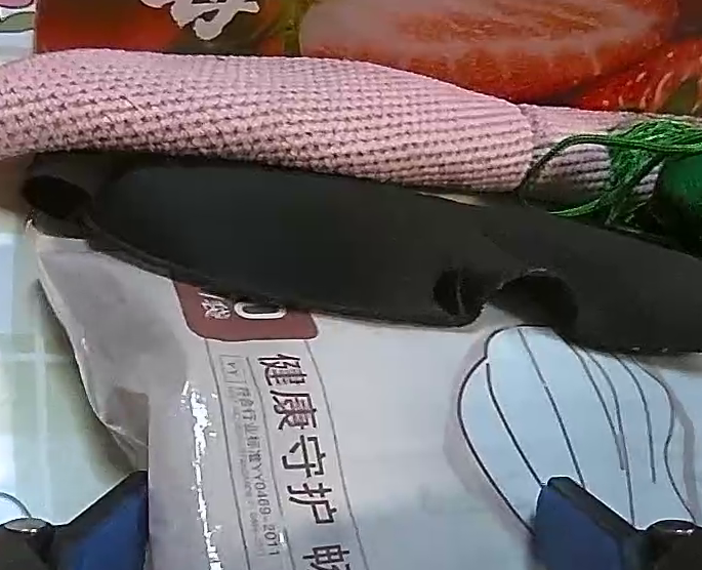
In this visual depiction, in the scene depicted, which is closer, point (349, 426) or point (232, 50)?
point (349, 426)

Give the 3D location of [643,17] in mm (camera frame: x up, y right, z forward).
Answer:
(109, 119, 283)

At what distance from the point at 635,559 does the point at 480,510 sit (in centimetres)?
5.0

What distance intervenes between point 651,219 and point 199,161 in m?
0.164

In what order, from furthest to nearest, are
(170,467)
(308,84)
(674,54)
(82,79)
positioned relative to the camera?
(674,54) > (308,84) > (82,79) > (170,467)

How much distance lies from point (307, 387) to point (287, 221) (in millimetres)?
50

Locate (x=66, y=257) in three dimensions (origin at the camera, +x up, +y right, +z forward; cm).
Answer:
(0.7, -6.9, 17.8)

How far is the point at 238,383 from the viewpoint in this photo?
0.148 metres

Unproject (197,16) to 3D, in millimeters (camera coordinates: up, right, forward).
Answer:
(89, -51, 239)

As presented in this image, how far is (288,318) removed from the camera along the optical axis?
174mm

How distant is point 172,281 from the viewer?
0.568 ft

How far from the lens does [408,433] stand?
15.3 centimetres

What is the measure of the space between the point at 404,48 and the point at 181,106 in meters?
0.101

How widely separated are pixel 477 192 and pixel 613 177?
5.3 centimetres

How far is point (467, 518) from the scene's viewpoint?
14.4 centimetres

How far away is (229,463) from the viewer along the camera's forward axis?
0.445 feet

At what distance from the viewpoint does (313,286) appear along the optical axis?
178 millimetres

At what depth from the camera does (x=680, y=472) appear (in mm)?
191

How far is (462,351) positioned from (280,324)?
47mm

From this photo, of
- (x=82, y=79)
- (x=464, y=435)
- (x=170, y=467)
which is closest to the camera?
(x=170, y=467)

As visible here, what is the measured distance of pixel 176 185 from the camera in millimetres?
187

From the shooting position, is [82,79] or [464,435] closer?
[464,435]

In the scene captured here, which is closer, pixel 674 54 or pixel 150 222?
pixel 150 222
